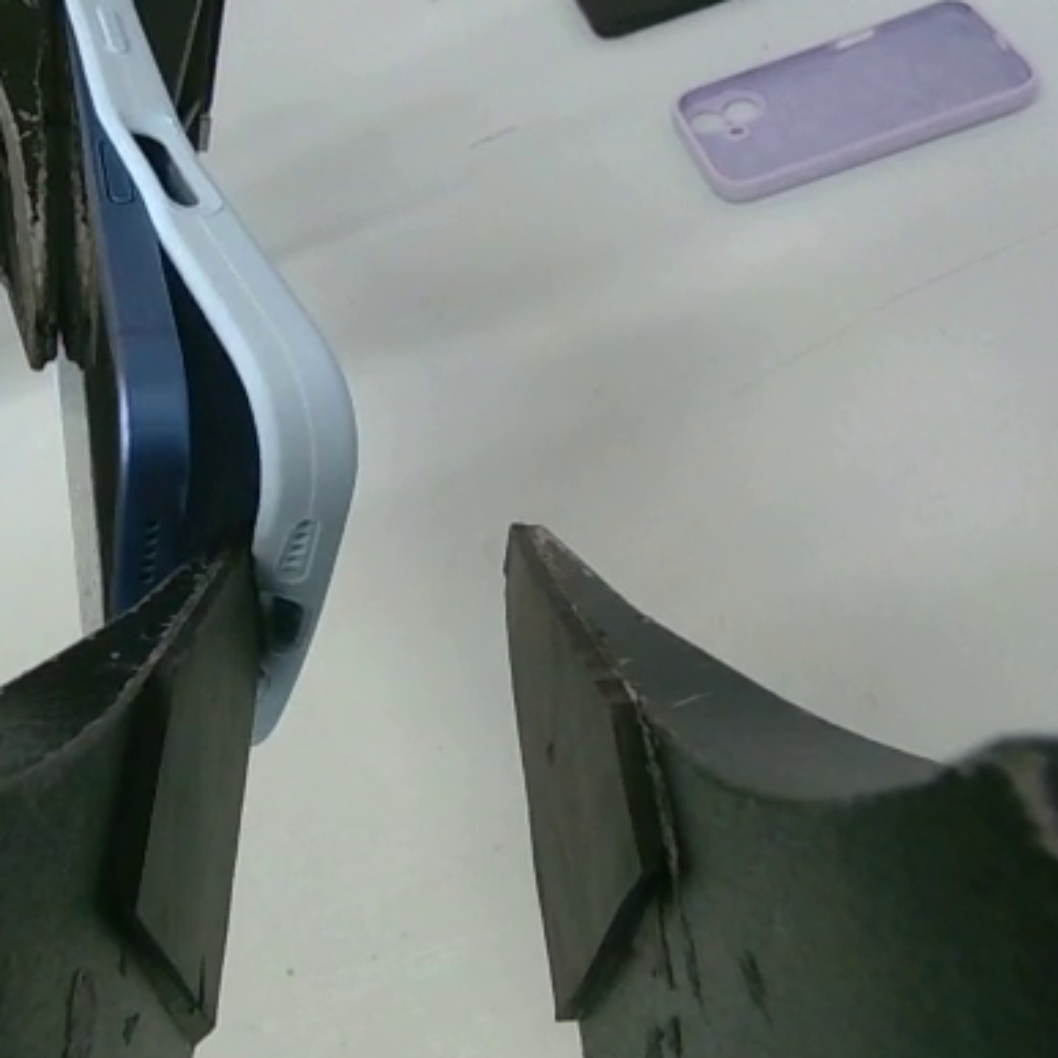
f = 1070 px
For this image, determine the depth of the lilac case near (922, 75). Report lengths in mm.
The lilac case near (922, 75) sits about 496 millimetres away.
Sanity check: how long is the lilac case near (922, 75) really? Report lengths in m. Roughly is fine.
Approximately 0.15 metres.
